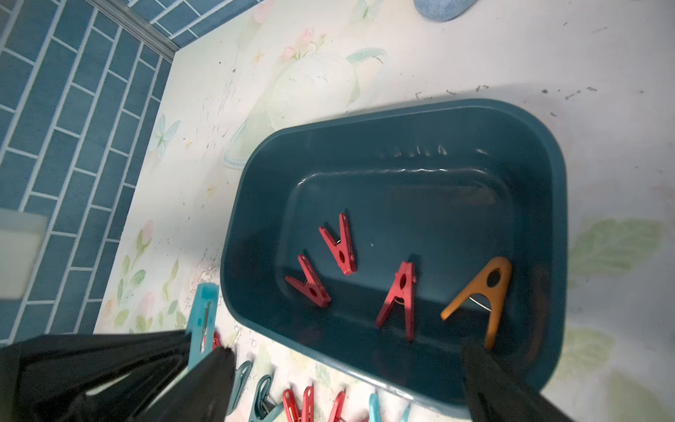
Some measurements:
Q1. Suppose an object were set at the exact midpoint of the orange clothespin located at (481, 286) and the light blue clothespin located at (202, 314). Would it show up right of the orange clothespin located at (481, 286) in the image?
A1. no

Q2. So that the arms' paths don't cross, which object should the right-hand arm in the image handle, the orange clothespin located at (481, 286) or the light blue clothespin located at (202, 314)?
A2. the orange clothespin

